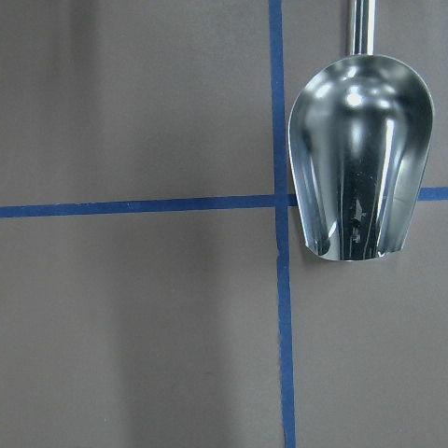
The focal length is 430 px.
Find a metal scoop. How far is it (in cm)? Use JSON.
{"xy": [359, 125], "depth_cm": 30.7}
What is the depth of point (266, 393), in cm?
35.1
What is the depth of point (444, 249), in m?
0.333
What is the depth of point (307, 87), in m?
0.313
